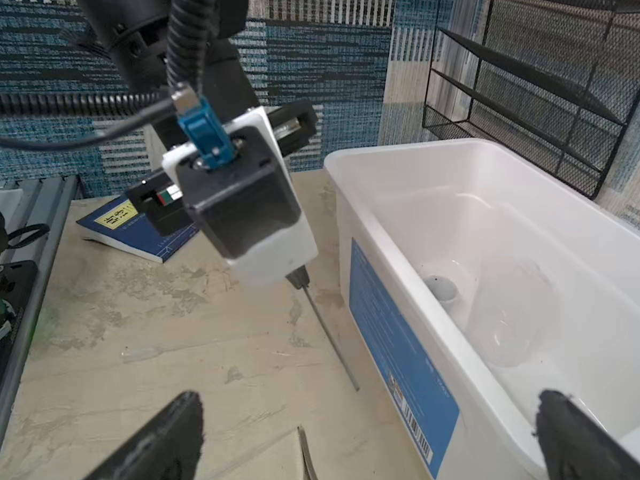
If the bin at column 585, row 238 were shoved to the right across the picture, would it head toward the edge or the middle? Return JSON. Answer: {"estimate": "the edge"}
I want to add a text label beside the rod at column 328, row 333 on its side facing the gripper. Should it go to the left or right of the rod at column 328, row 333? Return JSON. Answer: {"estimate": "right"}
